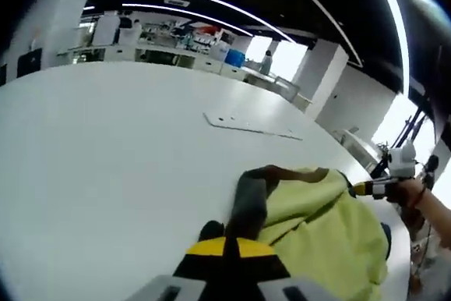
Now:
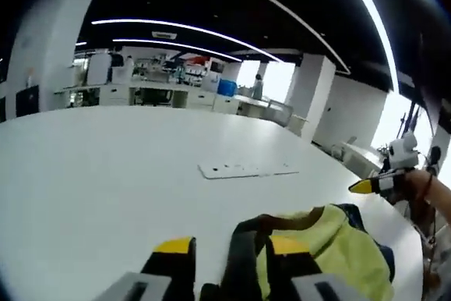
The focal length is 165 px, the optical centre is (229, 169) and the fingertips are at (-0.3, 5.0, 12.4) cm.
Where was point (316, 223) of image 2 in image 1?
[321, 181]
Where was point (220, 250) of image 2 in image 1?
[226, 192]
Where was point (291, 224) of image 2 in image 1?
[298, 176]
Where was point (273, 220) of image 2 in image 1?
[280, 171]
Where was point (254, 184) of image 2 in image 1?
[258, 139]
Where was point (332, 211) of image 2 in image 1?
[335, 176]
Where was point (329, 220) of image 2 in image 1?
[332, 181]
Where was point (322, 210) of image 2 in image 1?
[326, 172]
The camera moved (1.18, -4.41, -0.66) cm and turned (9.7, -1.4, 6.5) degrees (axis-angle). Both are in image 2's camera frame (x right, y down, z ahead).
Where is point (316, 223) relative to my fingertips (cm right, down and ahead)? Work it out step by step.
Match in image 1: (321, 181)
Lens distortion: too large to triangulate
Estimated depth ≈ 22.0 cm
Right of the camera ≈ 13.6 cm
Down from the camera ≈ 8.4 cm
Offset = (right, down, depth) - fingertips = (13.6, 8.4, 22.0) - (-0.3, 5.0, 12.4) = (13.9, 3.4, 9.6) cm
Between the fingers? no
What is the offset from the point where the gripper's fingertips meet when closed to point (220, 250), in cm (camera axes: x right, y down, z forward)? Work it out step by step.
Match in image 1: (226, 192)
Lens distortion: too large to triangulate
Estimated depth ≈ 18.5 cm
Right of the camera ≈ -1.1 cm
Down from the camera ≈ 10.0 cm
Offset = (right, down, depth) - fingertips = (-1.1, 10.0, 18.5) - (-0.3, 5.0, 12.4) = (-0.8, 5.0, 6.1) cm
Between the fingers? no
